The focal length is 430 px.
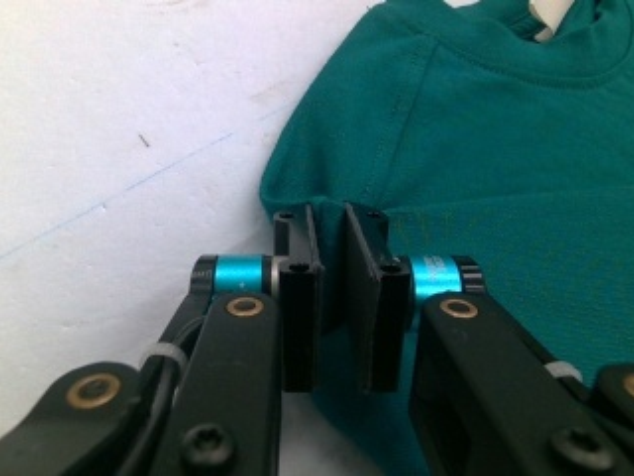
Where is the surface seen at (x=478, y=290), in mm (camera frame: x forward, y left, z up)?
(84, -31, -10)

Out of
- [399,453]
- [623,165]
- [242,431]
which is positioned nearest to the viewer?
[242,431]

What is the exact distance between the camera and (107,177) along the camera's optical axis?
11.5 cm

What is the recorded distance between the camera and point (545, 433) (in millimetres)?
50

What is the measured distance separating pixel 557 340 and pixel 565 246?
35mm

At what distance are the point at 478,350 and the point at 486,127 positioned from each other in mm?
102

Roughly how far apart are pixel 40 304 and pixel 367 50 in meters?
0.13

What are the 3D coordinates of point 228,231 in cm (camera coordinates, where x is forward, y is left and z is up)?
(11.5, 2.4, 0.2)

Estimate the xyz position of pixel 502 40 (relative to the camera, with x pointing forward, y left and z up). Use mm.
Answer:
(165, -69, 74)

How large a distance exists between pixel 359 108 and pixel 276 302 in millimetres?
86

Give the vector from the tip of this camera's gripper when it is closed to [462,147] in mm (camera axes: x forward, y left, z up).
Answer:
(17, -41, 34)

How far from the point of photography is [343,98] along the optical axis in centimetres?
14.0

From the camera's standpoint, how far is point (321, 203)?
10.3 cm

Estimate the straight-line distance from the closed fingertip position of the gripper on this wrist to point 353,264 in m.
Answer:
0.02

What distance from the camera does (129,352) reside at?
0.313 feet

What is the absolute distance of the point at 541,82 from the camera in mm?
162

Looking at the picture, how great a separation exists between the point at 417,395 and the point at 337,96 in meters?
0.10

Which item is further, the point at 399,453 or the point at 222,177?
the point at 222,177

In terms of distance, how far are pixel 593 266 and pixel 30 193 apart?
158mm

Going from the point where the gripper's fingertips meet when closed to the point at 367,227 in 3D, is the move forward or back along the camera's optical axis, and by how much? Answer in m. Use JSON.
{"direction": "back", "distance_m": 0.022}

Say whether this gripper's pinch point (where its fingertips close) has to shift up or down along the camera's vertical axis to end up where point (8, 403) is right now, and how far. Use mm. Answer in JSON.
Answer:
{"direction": "down", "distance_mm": 27}

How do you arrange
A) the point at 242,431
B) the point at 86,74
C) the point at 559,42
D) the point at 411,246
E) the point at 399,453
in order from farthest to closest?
the point at 559,42 > the point at 86,74 > the point at 411,246 > the point at 399,453 > the point at 242,431

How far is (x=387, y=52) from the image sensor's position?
0.15m

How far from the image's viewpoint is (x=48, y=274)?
9.9 cm

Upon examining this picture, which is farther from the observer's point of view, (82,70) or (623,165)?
(623,165)

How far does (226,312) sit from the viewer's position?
2.75 inches
